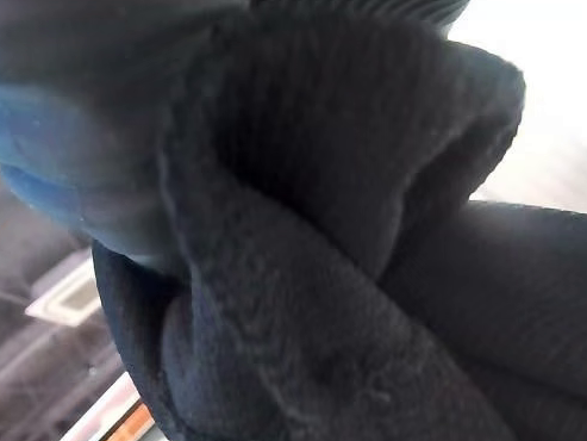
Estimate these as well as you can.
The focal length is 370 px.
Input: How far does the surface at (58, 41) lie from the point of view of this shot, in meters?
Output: I'd say 0.06 meters.
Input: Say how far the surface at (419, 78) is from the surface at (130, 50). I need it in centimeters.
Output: roughly 5 centimeters
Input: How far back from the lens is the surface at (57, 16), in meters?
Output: Its depth is about 0.06 meters.
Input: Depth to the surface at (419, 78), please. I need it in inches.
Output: Close to 2 inches.
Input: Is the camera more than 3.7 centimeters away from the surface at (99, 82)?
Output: yes
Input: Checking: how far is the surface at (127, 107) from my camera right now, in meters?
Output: The camera is 0.07 meters from the surface at (127, 107).
